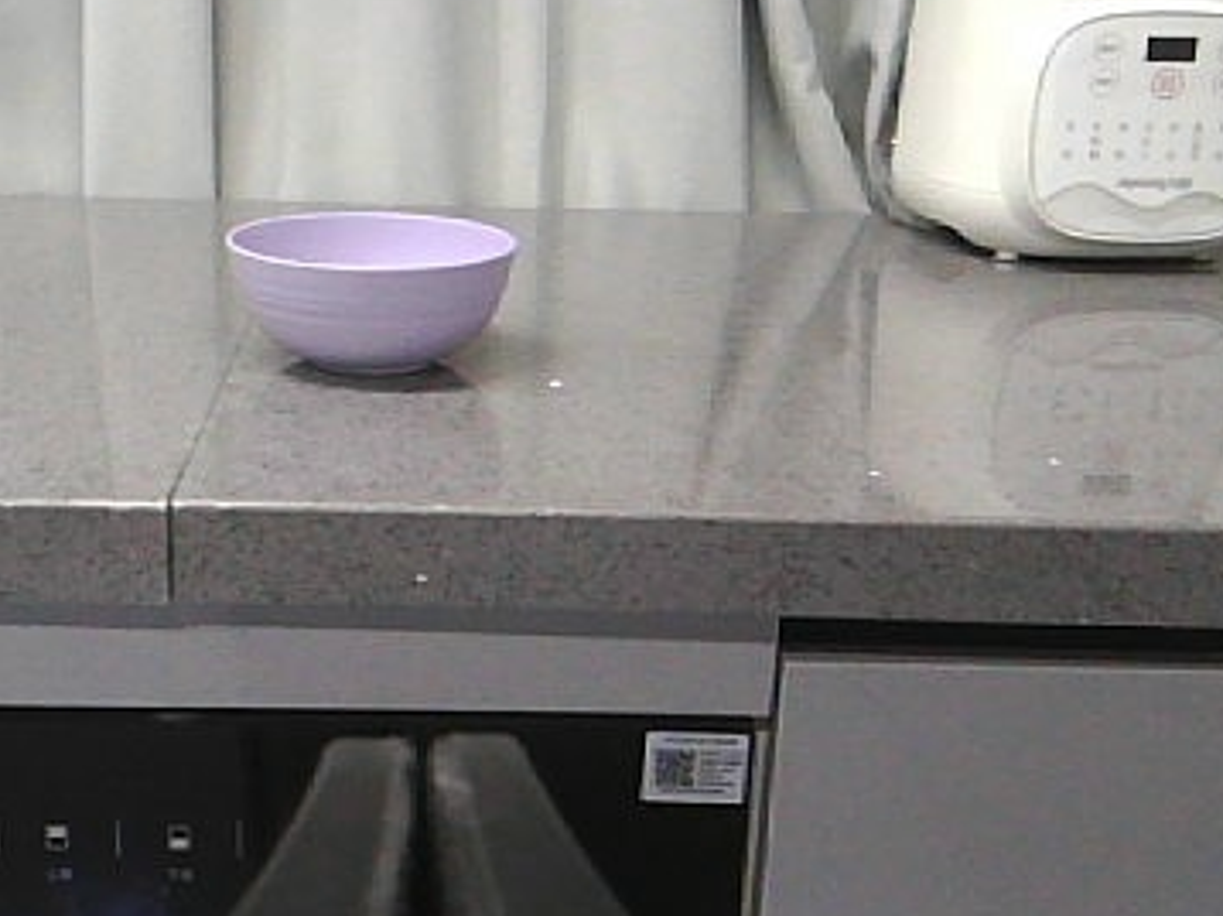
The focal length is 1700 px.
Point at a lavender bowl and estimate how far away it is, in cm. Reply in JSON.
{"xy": [353, 288], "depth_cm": 72.9}
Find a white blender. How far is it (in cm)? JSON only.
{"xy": [1091, 97], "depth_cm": 99.4}
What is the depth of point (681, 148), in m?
1.224
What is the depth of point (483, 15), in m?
1.205
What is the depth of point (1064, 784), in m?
0.661
